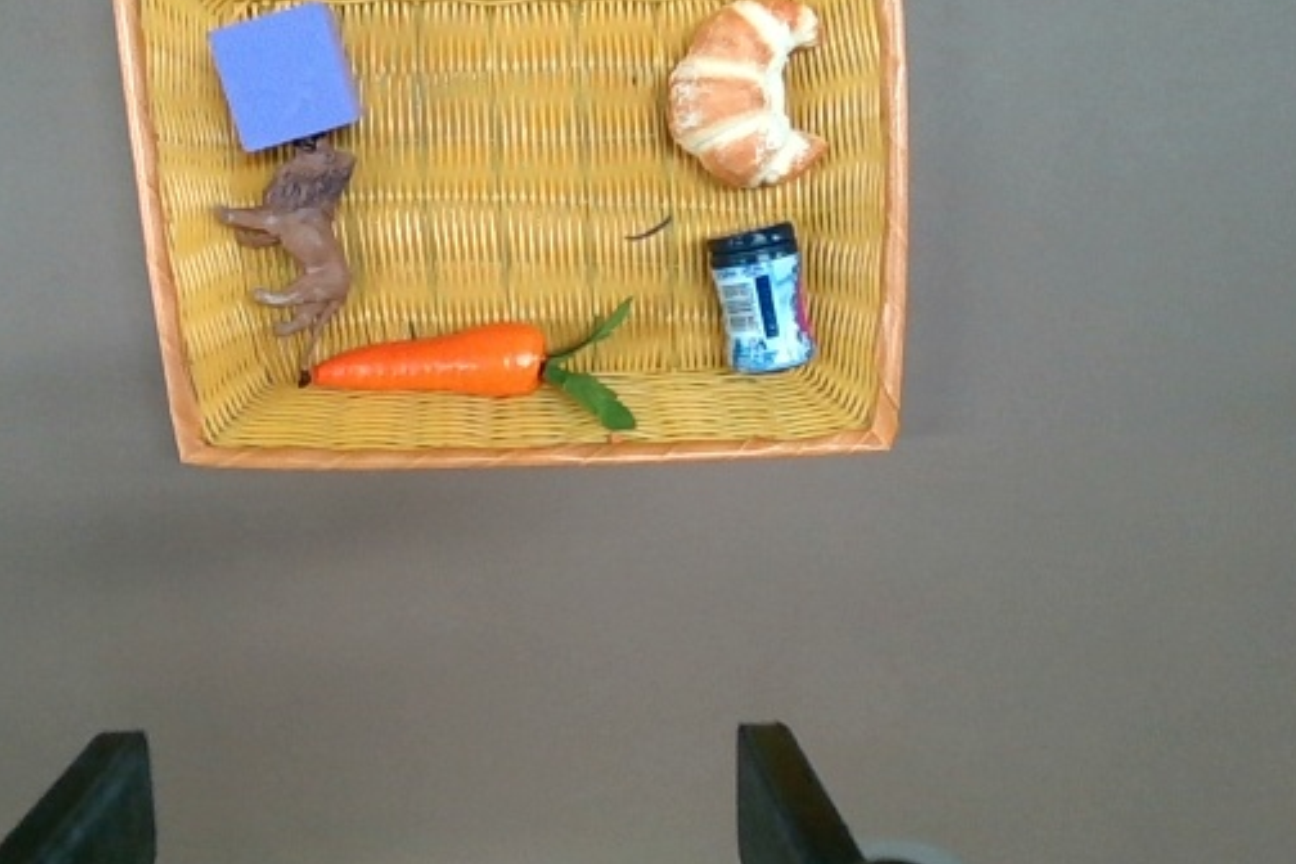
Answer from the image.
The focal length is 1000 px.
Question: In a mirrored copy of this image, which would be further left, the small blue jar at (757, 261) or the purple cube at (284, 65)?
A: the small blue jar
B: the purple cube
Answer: A

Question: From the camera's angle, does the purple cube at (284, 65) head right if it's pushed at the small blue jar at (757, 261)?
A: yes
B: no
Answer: A

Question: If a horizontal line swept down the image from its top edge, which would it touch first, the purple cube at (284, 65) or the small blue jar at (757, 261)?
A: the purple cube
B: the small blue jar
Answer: A

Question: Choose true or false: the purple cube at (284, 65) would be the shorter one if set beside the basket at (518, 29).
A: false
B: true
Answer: B

